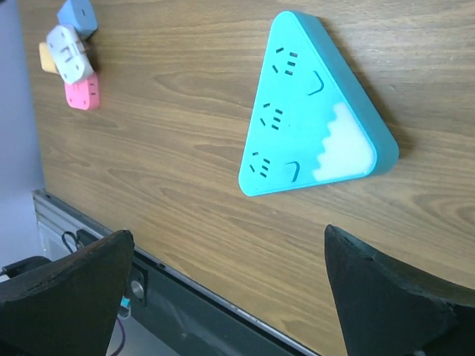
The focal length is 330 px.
If this photo were printed on thin paper and viewed through the back against a light, would the pink plug at 81,94 appear to the right or left of the socket at 316,127? -> right
If the box drawn around the socket at 316,127 is expanded until it covers the pink plug at 81,94 too, which vertical edge of the box stays where it was, the right or left one? -> right
